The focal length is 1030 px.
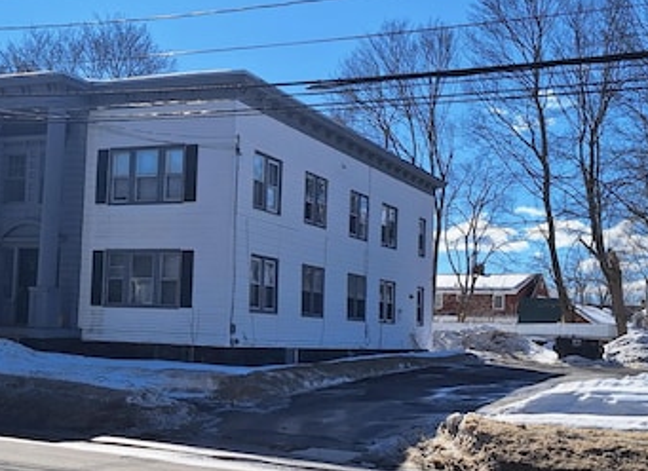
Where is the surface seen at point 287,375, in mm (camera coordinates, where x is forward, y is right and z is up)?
(25285, -878, -3412)

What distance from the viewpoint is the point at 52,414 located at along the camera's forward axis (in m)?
19.5

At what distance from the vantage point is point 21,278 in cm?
2980

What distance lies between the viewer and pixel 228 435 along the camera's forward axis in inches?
696

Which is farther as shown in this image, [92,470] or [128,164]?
[128,164]

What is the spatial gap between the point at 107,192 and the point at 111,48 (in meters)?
26.9

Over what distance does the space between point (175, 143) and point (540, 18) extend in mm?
25366

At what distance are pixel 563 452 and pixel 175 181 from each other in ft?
53.1

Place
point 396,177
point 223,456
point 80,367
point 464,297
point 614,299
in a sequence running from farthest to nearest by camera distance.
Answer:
point 464,297, point 614,299, point 396,177, point 80,367, point 223,456

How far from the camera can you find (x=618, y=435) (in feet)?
47.1

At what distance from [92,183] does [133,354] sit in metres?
4.90

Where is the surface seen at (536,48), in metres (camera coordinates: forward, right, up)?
(50.63, 10.61, 9.33)

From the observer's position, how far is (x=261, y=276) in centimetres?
2865

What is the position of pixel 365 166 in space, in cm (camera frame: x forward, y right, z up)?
(3569, 146, 242)

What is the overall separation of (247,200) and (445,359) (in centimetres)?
1326

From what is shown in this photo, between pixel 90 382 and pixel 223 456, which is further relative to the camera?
pixel 90 382

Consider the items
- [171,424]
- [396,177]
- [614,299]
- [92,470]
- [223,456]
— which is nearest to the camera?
[92,470]

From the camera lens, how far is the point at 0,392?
21029mm

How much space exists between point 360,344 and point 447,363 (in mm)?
3131

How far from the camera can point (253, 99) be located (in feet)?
90.0

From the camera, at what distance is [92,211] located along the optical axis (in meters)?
28.5

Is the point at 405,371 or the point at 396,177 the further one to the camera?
the point at 396,177

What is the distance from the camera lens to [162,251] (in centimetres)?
2768
